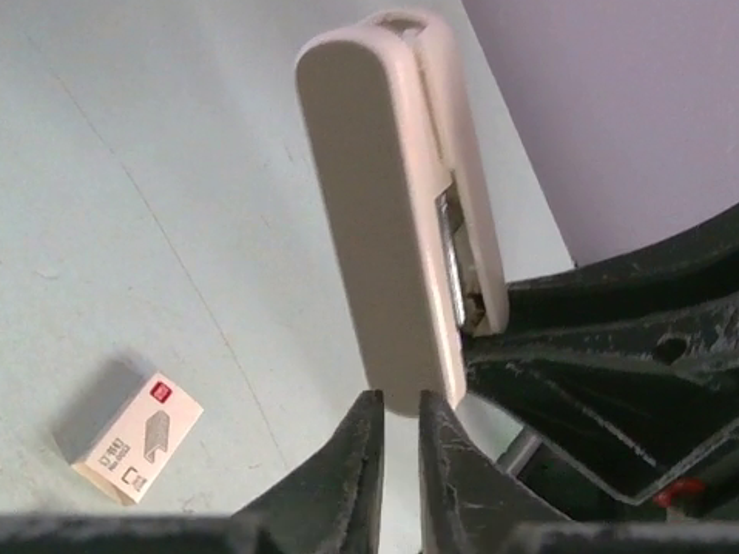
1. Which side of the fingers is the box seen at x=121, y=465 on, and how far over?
Left 12.2 cm.
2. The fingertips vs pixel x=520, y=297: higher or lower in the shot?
Lower.
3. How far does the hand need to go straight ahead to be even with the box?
5.4 cm.
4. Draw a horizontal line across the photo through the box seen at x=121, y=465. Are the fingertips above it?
Yes.
